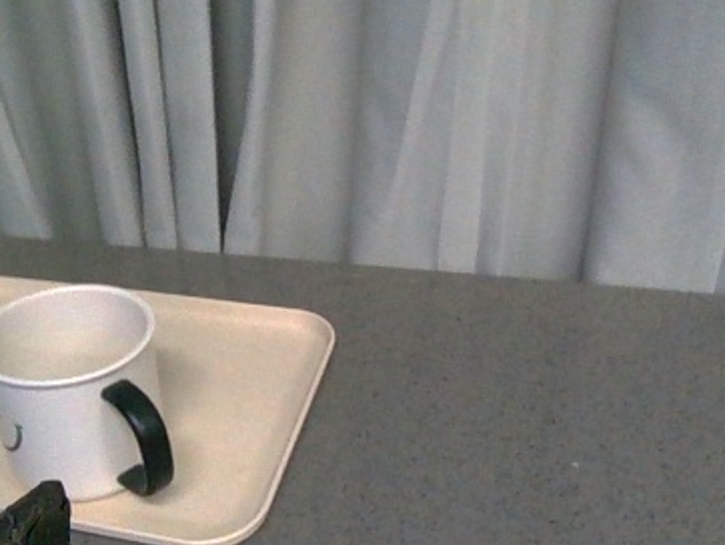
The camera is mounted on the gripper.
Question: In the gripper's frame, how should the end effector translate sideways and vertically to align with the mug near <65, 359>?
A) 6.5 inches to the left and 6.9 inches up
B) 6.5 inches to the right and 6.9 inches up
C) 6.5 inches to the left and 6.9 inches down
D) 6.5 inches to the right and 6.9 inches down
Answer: C

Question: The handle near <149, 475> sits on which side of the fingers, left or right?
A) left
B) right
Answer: A

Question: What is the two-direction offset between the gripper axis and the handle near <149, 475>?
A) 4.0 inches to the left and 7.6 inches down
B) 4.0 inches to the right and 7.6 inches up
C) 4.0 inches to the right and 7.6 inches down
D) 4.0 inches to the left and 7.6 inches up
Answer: A

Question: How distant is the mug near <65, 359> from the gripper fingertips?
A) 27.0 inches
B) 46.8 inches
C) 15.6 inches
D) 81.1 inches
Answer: C

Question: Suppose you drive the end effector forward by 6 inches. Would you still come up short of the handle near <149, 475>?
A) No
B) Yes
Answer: B

